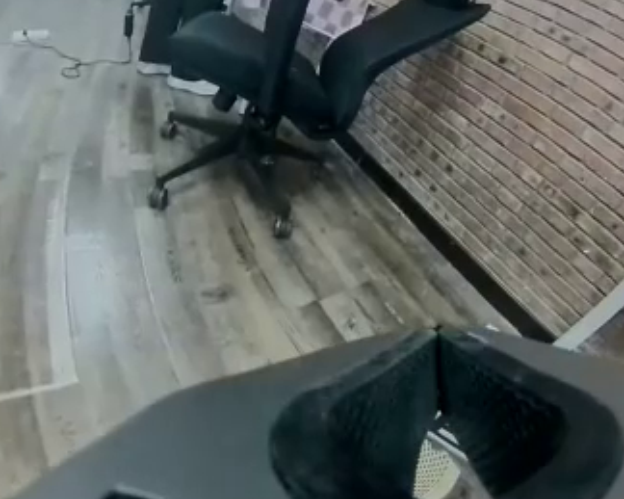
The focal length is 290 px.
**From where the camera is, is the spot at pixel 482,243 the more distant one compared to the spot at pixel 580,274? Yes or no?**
Yes.

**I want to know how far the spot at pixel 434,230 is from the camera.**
Approximately 116.8cm.

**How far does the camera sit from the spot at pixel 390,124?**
Roughly 125.1cm from the viewpoint.

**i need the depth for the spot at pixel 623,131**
Roughly 47.5cm from the viewpoint.

